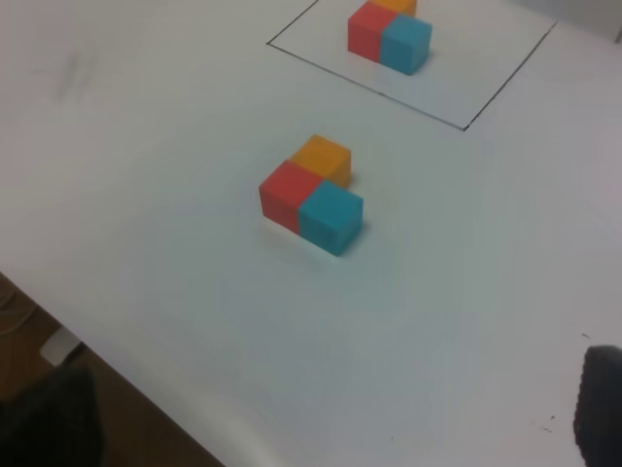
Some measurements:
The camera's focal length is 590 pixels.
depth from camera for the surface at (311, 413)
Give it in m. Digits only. 0.43
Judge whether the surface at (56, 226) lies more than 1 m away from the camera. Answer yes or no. No.
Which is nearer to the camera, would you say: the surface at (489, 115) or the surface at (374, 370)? surface at (374, 370)
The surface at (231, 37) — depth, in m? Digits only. 0.73
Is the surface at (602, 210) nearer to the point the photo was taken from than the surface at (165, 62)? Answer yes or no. Yes.
